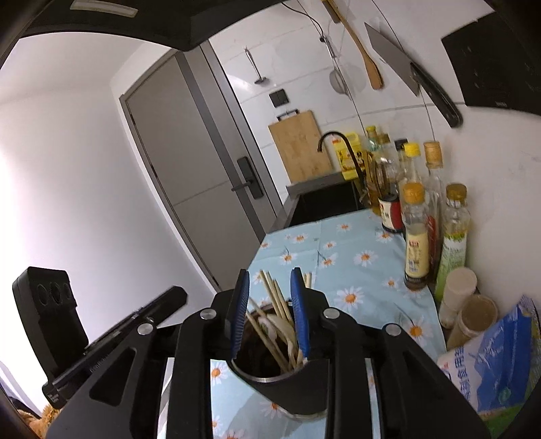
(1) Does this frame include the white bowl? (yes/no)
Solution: no
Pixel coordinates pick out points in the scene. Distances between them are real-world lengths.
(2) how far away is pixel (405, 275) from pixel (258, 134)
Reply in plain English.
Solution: 41.5 inches
